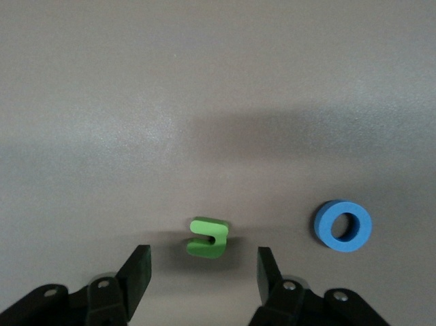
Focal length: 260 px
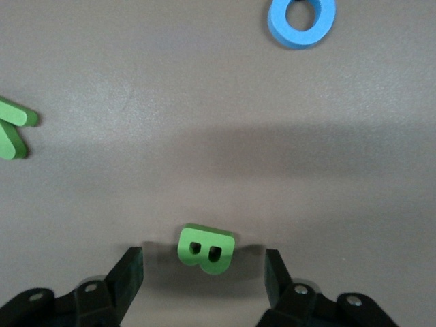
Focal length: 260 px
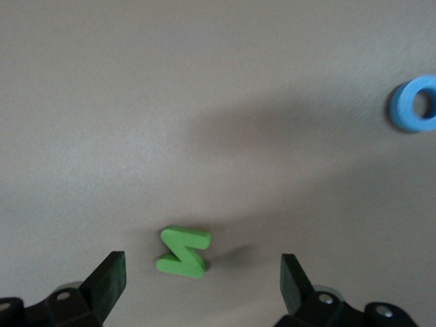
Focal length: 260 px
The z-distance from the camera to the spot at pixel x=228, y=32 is 0.164 m.
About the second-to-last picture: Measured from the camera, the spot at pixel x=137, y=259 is 0.150 m away.
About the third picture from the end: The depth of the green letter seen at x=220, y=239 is 0.164 m.
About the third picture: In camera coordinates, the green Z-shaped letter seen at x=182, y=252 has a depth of 0.172 m.
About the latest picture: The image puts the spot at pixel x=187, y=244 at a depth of 0.171 m.
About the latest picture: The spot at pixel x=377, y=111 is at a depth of 0.164 m.
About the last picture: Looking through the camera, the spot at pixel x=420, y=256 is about 0.173 m away.
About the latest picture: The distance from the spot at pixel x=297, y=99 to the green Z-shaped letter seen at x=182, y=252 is 0.123 m.
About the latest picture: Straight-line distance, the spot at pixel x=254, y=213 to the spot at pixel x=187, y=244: 0.048 m.
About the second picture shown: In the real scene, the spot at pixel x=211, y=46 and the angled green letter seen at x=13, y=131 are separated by 0.120 m, point to point.
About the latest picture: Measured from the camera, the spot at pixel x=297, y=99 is 0.166 m away.
